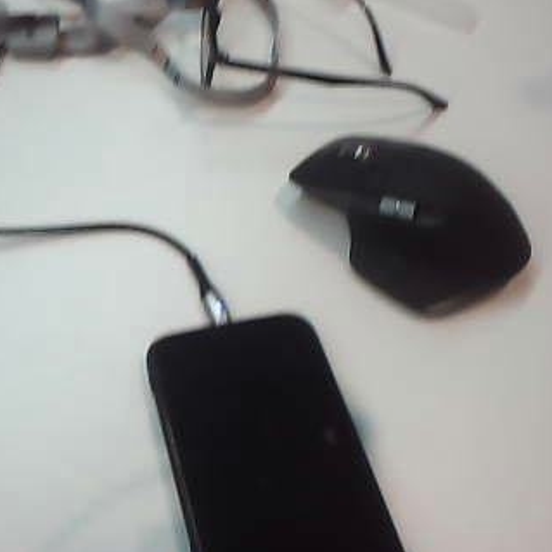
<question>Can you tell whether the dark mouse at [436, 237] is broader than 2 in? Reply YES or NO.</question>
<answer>YES</answer>
